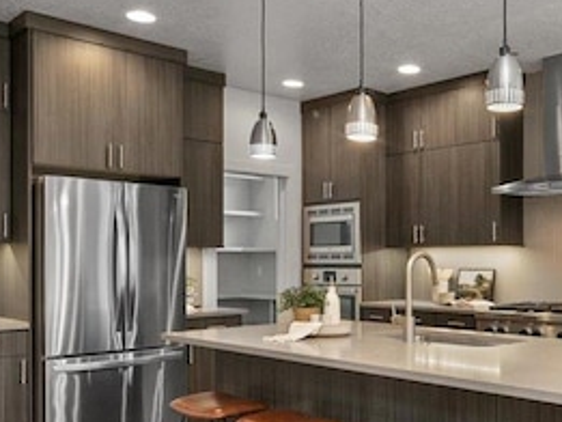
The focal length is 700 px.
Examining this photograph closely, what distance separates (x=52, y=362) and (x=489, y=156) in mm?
3313

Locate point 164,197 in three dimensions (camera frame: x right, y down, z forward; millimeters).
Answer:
(-727, -82, 4871)

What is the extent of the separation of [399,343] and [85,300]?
2304 millimetres

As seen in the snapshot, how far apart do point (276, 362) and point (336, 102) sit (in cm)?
339

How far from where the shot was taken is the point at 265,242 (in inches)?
255

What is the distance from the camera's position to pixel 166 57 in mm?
5112

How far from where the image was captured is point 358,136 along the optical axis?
10.3 feet

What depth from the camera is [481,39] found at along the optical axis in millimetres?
4594

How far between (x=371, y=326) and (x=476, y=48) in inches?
88.3

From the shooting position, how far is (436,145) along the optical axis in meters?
5.68

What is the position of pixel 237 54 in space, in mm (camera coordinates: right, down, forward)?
(-268, -1103, 5242)

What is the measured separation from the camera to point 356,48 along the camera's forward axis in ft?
16.3

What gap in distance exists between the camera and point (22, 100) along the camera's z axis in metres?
4.67

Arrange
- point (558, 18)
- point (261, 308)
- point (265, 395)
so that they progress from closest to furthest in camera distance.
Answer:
point (265, 395), point (558, 18), point (261, 308)

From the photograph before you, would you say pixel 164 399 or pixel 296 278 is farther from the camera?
pixel 296 278

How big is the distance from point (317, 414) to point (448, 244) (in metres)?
2.75

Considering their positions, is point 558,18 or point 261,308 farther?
point 261,308

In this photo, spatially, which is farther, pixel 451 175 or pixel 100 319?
pixel 451 175

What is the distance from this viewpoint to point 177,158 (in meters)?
5.11

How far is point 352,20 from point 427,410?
262cm

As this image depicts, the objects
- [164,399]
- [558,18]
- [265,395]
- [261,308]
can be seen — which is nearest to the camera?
[265,395]

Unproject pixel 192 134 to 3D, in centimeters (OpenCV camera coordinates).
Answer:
(-63, -57, 561)

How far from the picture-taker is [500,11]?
405cm
